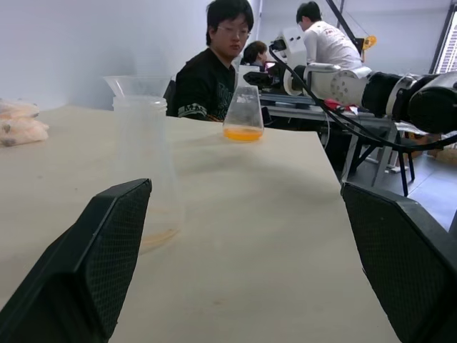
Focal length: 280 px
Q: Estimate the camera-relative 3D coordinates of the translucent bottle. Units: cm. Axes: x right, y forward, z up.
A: 3.5, 57.1, 10.0
